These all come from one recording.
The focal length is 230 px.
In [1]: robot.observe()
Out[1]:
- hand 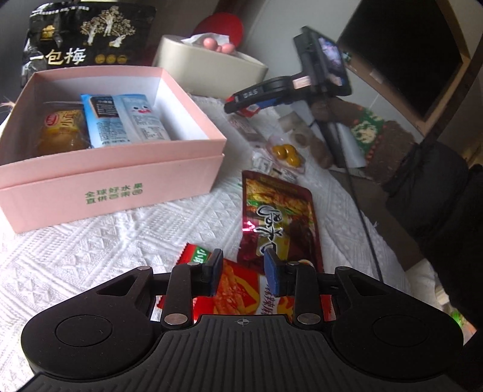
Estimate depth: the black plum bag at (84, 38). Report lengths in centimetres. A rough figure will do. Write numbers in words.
twenty-three centimetres
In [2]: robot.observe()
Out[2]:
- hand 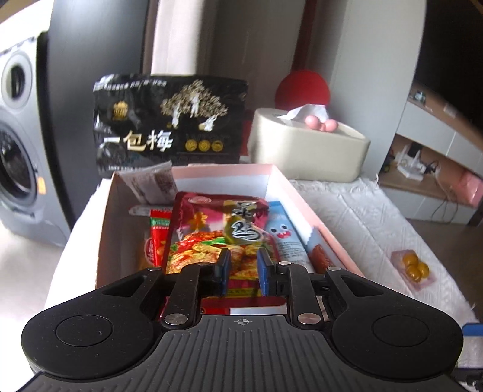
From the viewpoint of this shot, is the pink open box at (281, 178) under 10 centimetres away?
no
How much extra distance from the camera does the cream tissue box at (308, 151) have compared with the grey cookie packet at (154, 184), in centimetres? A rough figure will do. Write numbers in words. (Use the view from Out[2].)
seventeen centimetres
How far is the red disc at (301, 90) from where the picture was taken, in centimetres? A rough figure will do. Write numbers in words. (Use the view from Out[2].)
sixty-four centimetres
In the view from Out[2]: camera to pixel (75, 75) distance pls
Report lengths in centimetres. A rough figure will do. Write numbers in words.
thirty-nine centimetres
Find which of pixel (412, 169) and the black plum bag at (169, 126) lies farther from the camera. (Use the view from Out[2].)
pixel (412, 169)
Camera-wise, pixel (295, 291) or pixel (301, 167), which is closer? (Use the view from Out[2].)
pixel (295, 291)
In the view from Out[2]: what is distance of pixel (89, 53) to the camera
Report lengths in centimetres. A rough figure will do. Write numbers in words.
thirty-six centimetres
